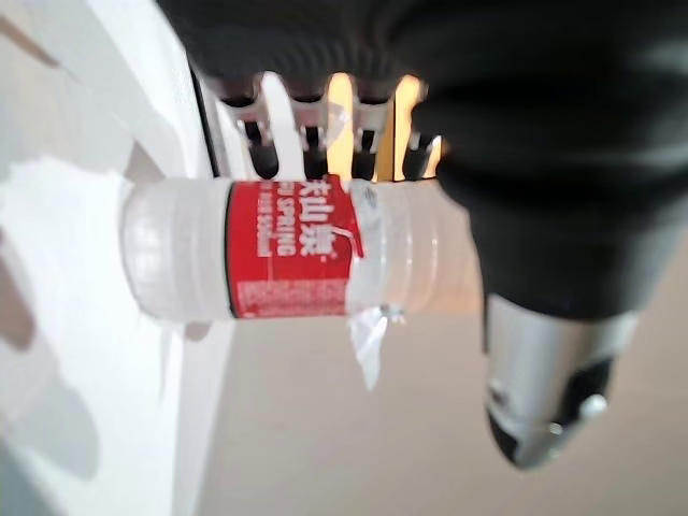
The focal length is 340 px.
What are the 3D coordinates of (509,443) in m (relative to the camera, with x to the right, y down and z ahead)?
(0.039, 0.041, 0.084)

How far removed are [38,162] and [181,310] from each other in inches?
2.52

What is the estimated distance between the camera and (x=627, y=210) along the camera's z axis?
0.050 meters

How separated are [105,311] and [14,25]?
8.0 cm

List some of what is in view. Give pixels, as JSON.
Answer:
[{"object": "bottle", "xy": [280, 263]}]

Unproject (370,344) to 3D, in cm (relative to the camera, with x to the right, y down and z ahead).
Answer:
(0.9, 3.1, 15.6)

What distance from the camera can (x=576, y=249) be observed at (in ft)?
0.180

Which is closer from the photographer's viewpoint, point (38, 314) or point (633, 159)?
point (633, 159)

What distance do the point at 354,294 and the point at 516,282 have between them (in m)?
0.077

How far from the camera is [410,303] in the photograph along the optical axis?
0.140 metres

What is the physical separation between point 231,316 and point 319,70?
94mm

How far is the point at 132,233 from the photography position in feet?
0.406

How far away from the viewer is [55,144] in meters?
0.094

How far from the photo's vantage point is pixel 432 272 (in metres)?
0.134

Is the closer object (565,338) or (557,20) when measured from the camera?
(557,20)

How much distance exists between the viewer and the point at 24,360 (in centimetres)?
7.9

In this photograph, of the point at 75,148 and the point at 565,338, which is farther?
the point at 75,148

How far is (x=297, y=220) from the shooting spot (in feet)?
0.423
